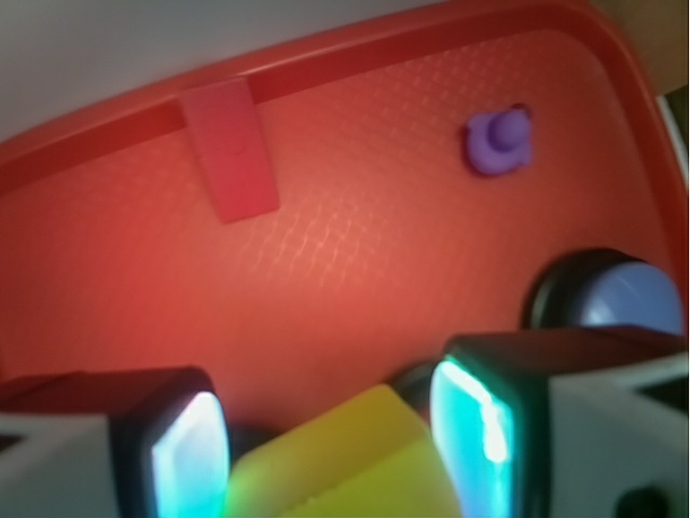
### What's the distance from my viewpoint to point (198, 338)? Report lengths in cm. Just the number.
17.8

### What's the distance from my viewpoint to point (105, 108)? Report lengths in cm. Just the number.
16.1

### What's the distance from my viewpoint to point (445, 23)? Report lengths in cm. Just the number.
17.7

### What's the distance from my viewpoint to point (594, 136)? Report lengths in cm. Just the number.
20.1

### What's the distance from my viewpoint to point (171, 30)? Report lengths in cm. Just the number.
16.3

